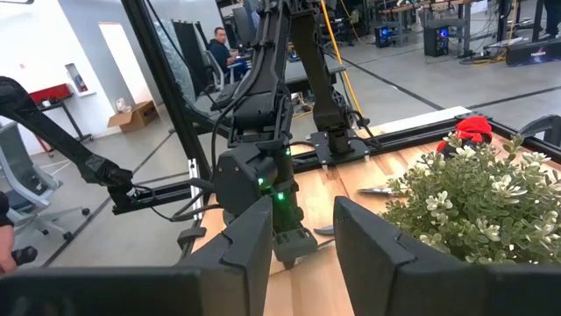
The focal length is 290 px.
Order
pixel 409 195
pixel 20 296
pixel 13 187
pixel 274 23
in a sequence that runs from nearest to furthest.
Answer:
pixel 20 296 < pixel 409 195 < pixel 274 23 < pixel 13 187

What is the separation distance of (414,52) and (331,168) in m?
5.751

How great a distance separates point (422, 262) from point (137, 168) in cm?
399.9

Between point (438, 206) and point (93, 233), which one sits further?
point (93, 233)

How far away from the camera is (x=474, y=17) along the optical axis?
15.108ft

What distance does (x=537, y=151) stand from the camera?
1.875 feet

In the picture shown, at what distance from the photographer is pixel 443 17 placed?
4650 millimetres

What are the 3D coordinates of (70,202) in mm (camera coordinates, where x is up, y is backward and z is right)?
(-479, -3186, -2350)

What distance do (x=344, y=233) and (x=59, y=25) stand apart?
6.424 metres

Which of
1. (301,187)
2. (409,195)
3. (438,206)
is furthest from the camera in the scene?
(301,187)

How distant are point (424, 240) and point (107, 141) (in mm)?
5986

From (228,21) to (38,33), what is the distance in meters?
3.183

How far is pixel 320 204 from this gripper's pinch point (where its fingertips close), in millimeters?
503

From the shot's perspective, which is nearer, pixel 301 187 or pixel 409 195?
pixel 409 195

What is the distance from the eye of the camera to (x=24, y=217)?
7.490 feet

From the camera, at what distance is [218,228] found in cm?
61.4

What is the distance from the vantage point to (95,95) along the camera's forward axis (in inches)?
207.92

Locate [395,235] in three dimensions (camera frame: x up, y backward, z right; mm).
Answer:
(-19, -73, 30)

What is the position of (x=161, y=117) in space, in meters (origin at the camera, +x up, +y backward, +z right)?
(0.888, -5.886, -2.416)

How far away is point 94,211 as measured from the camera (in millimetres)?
2858

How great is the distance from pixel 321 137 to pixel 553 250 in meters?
0.667

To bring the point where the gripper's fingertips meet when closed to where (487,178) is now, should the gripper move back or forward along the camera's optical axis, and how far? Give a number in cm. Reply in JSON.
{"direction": "forward", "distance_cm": 10.7}

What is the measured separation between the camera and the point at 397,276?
62mm

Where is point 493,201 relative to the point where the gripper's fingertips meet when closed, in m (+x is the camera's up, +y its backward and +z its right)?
(-0.013, -0.102, 0.151)

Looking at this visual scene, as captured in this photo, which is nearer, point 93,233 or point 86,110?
point 93,233

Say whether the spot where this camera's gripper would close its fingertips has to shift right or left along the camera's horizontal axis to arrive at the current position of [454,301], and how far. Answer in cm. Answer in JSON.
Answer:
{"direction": "right", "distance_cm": 1.8}

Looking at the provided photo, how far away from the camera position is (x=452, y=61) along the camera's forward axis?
14.194 feet
